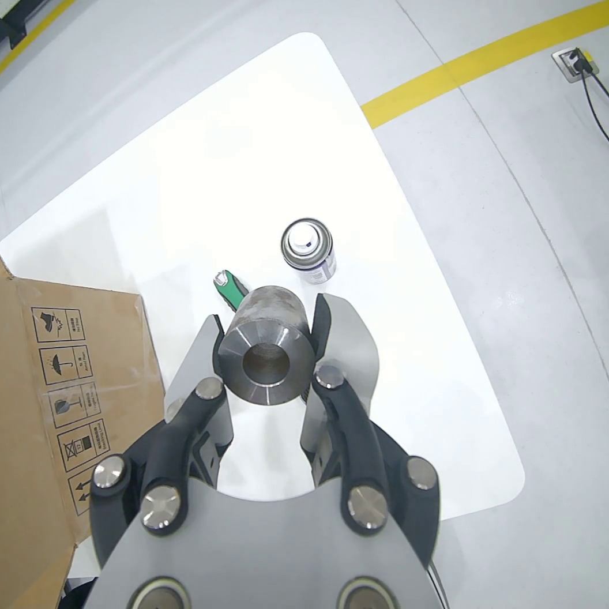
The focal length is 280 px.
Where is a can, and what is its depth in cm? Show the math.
Position in the image: (308, 250)
Edges: (282, 255), (333, 247)
Apparent size = √((333 - 282)² + (255 - 247)²) = 52 px
Physical size ≈ 4.4 cm
Distance = focal length × physical size / apparent size = 280 × 4.4 / 52 = 23.7 cm
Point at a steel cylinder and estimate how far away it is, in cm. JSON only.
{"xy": [263, 357], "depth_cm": 10.4}
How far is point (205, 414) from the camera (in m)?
0.079
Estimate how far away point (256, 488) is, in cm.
33.7
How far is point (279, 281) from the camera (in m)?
0.334
